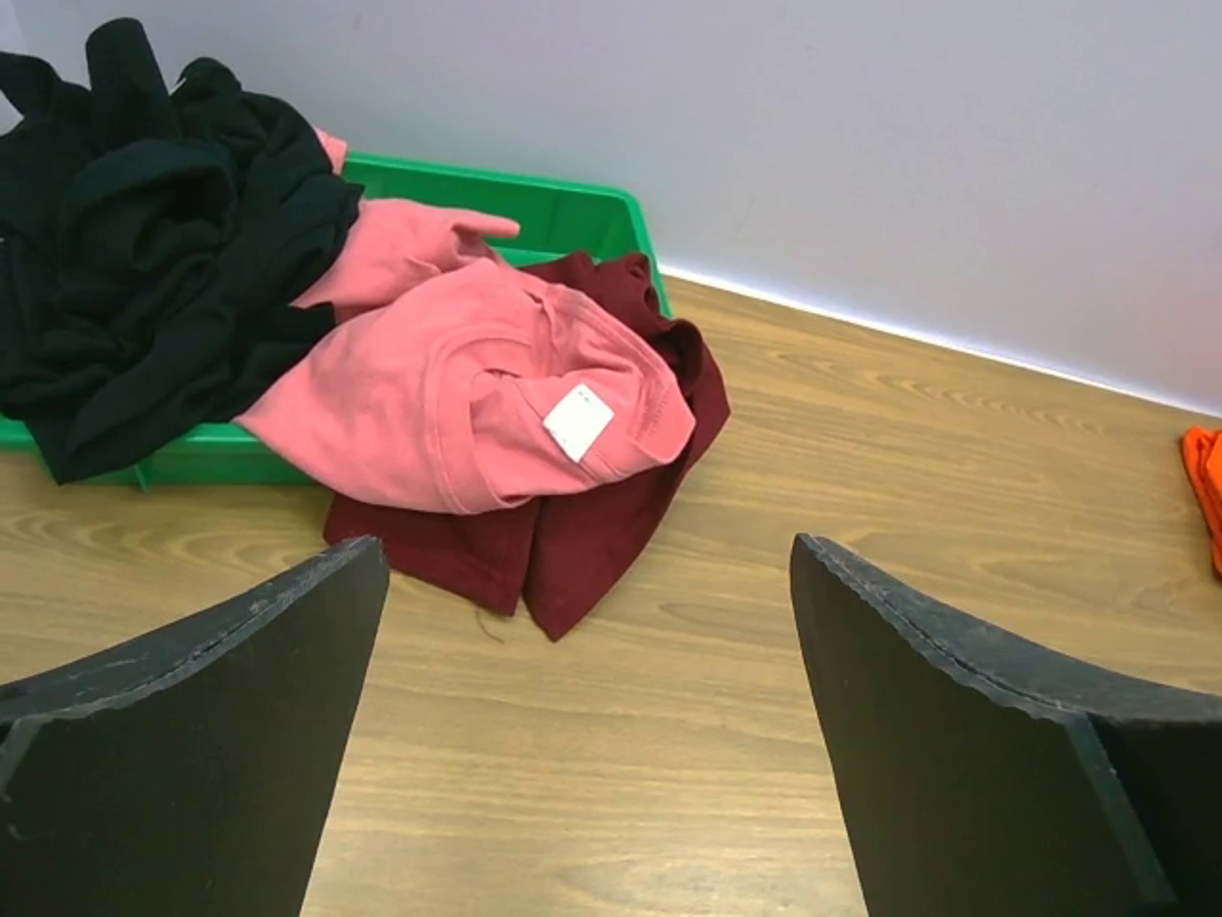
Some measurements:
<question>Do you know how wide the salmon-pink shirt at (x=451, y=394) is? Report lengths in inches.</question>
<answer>7.8in</answer>
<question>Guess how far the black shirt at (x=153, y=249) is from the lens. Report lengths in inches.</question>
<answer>13.5in</answer>
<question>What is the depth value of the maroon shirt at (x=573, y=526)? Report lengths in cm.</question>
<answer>41.7cm</answer>
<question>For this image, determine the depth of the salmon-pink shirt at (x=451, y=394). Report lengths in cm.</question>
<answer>37.6cm</answer>
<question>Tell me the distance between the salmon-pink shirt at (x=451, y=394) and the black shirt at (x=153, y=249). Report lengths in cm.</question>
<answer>15.0cm</answer>
